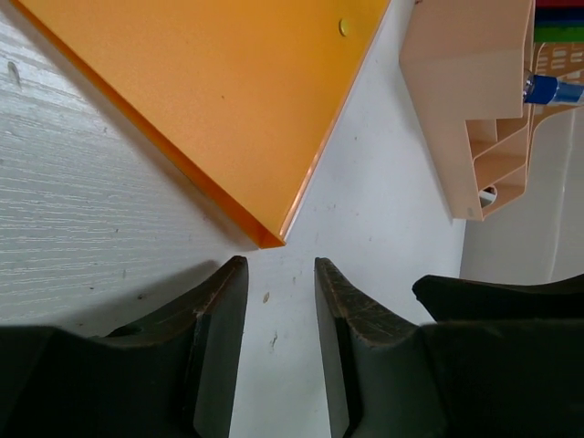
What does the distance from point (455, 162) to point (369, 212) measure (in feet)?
0.611

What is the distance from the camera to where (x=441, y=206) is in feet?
1.547

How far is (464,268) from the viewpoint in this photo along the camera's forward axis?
0.711 meters

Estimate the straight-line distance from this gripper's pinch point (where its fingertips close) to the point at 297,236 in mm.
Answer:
50

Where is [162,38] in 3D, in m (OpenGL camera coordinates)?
(-0.041, 0.057, -0.110)

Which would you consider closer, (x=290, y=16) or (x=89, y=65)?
(x=89, y=65)

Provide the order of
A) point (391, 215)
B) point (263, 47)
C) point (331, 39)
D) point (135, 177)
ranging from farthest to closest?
point (391, 215)
point (331, 39)
point (263, 47)
point (135, 177)

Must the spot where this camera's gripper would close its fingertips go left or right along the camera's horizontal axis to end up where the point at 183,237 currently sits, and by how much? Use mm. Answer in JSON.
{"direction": "left", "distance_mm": 36}

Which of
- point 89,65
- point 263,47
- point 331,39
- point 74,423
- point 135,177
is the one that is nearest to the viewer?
point 74,423

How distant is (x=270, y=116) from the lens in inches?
5.73

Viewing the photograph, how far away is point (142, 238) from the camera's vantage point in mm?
120

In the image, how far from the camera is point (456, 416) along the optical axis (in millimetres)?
30

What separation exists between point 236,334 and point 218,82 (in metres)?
0.088

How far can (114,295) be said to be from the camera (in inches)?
4.49

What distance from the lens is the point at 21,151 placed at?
0.294 feet

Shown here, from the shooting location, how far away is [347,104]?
22.7cm

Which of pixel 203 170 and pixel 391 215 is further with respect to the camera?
pixel 391 215

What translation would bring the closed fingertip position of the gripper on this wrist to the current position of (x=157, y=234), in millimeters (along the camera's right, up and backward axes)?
(-42, 13, 25)

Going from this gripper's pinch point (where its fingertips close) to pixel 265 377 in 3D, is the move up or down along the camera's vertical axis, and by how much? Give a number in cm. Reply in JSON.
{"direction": "down", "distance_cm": 6.5}

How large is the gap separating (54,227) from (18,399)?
0.263 feet

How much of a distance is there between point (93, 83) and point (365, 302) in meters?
0.098

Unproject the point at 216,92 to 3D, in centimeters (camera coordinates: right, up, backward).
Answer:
(-2.7, 4.6, -12.6)

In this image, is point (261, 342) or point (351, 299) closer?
point (351, 299)

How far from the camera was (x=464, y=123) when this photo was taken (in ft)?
1.091

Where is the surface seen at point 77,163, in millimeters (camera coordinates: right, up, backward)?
(-62, 17, -100)

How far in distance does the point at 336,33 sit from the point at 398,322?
0.153 metres
